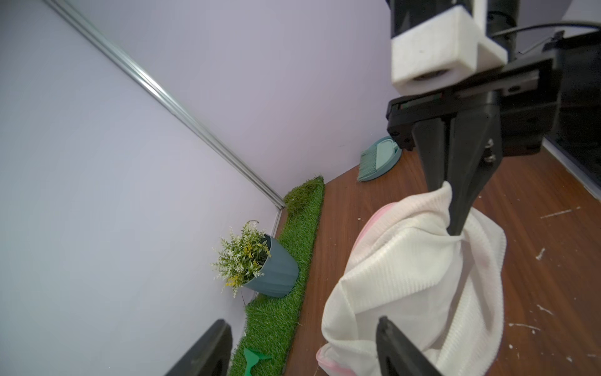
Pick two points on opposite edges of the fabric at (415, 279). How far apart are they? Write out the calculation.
True size ≈ 10.8 cm
Edge pixels: (342, 277), (501, 283)
Size in pixels = √((501 − 342)² + (283 − 277)²) = 159 px
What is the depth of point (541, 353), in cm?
23.0
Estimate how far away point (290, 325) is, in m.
0.485
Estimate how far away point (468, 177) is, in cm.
14.0
